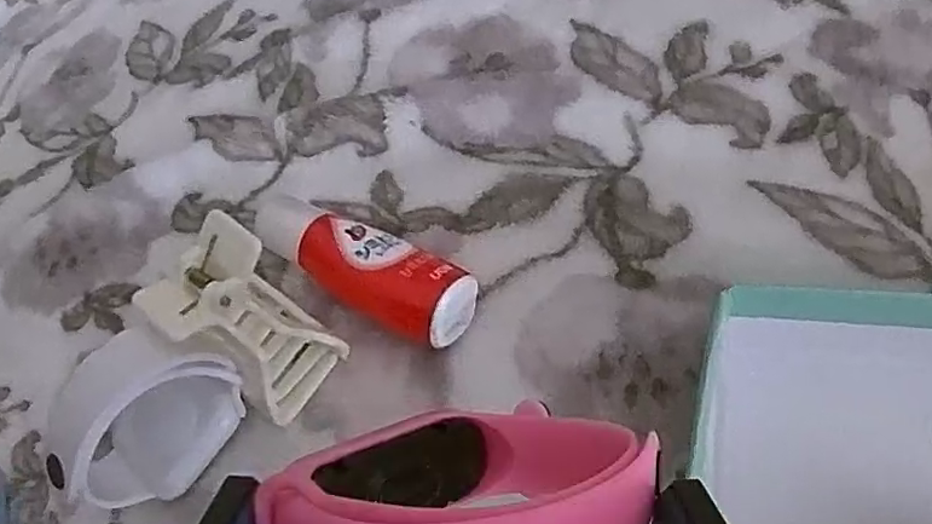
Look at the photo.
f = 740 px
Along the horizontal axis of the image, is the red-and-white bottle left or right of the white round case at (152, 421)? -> right
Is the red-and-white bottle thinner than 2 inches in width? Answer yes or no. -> yes
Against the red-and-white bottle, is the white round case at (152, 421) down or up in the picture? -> down
